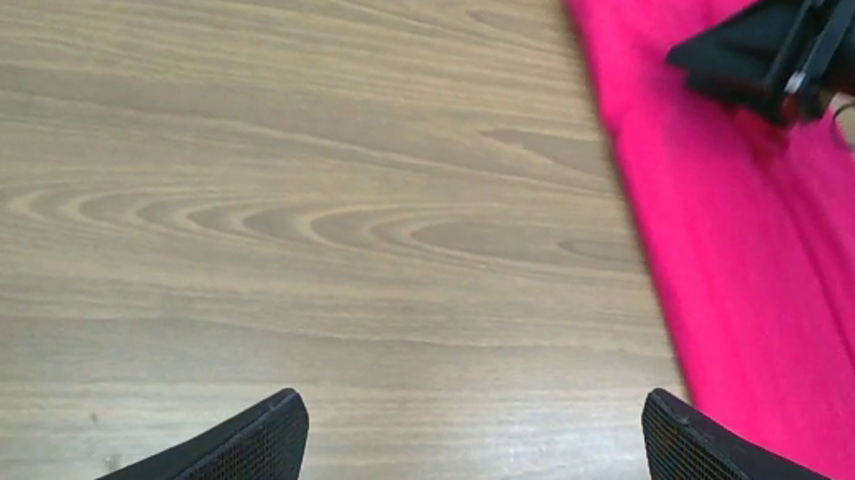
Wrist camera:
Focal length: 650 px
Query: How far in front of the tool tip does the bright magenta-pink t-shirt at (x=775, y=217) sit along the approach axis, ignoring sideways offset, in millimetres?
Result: 282 millimetres
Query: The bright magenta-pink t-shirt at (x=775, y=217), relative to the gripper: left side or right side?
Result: right
